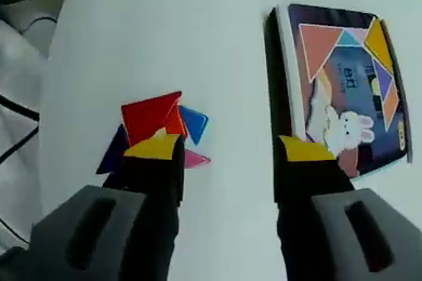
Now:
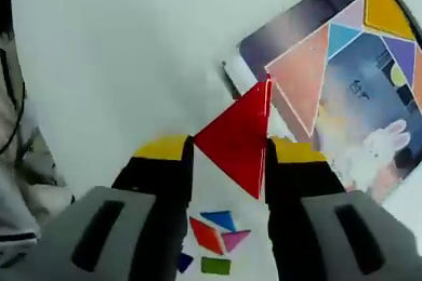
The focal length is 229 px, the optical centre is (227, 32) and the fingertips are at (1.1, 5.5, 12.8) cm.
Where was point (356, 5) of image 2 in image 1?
[363, 31]
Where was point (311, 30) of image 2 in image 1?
[332, 25]
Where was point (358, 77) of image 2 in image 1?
[351, 67]
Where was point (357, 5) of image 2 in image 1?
[363, 32]
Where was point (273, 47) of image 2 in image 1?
[307, 18]
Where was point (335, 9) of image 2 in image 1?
[350, 25]
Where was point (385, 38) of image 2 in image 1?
[374, 60]
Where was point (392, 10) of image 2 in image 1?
[383, 49]
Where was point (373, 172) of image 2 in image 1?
[342, 146]
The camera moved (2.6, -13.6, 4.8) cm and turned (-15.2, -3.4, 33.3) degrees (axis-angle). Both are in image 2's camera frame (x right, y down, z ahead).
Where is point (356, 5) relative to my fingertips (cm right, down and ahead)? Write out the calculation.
In image 1: (363, 31)
Lens distortion: too large to triangulate
Estimated depth ≈ 17.2 cm
Right of the camera ≈ 10.9 cm
Down from the camera ≈ -2.2 cm
Offset = (right, down, depth) − fingertips = (10.9, -2.2, 17.2) − (1.1, 5.5, 12.8) = (9.8, -7.7, 4.4) cm
Between the fingers? no
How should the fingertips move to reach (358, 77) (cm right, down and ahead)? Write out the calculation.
In image 1: (351, 67)
Lens distortion: too large to triangulate
Estimated depth ≈ 15.9 cm
Right of the camera ≈ 10.5 cm
Down from the camera ≈ 3.6 cm
Offset = (right, down, depth) − fingertips = (10.5, 3.6, 15.9) − (1.1, 5.5, 12.8) = (9.4, -1.9, 3.1) cm
Between the fingers? no
